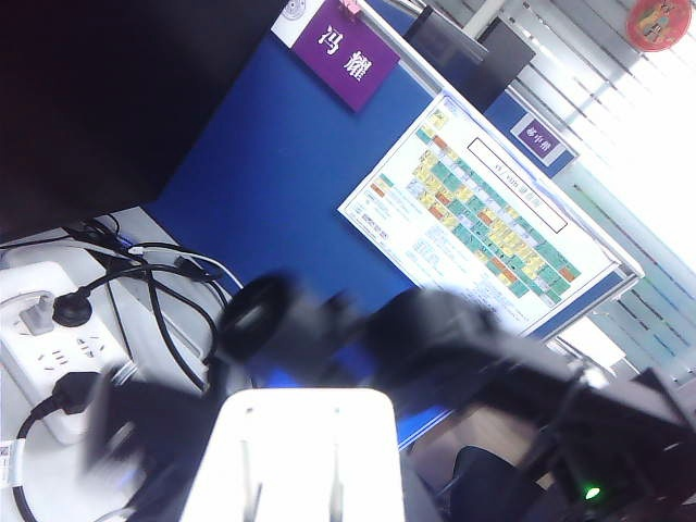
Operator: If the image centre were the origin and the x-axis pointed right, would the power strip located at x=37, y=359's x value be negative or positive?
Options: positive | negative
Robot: negative
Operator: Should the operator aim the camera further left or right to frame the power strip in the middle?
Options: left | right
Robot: left
